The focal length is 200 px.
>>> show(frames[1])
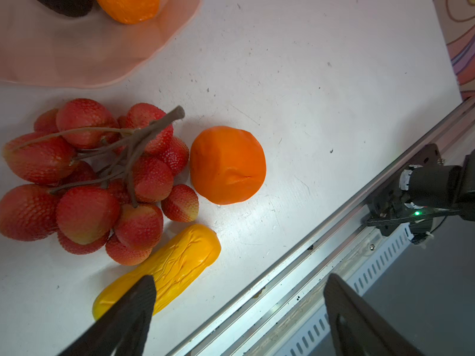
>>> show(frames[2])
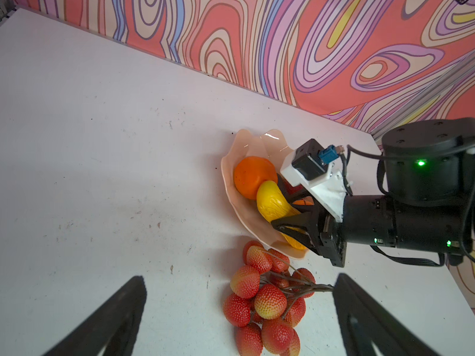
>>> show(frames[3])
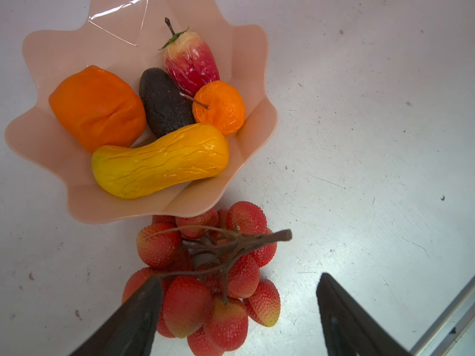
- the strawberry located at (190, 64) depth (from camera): 21.2 cm
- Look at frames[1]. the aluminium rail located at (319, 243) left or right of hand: right
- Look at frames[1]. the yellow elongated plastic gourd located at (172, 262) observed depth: 18.3 cm
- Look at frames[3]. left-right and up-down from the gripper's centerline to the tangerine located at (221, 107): left 1.3 cm, up 5.5 cm
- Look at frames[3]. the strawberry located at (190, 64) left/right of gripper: left
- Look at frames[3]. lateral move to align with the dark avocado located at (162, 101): left 7.2 cm
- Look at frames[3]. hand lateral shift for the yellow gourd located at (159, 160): left 6.3 cm
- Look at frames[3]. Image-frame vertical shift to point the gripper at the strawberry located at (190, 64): up
